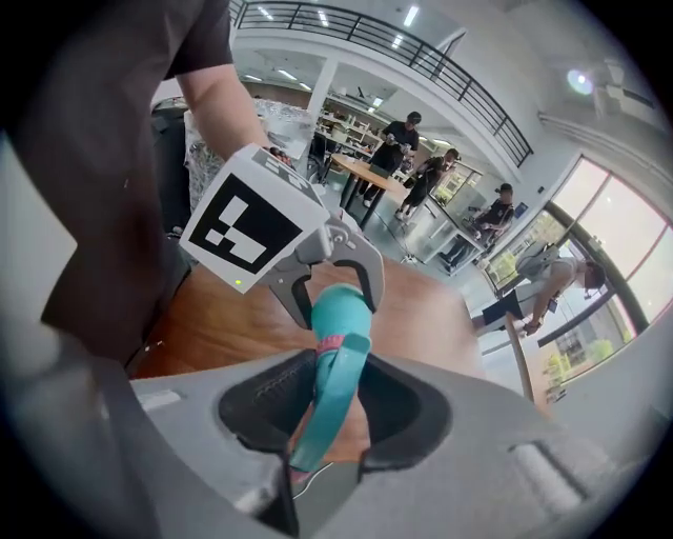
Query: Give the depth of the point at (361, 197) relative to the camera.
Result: roughly 248cm
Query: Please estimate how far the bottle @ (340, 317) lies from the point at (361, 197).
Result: roughly 267cm
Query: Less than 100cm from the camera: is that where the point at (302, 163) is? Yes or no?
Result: yes
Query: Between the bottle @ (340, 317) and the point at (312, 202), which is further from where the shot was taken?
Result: the bottle @ (340, 317)
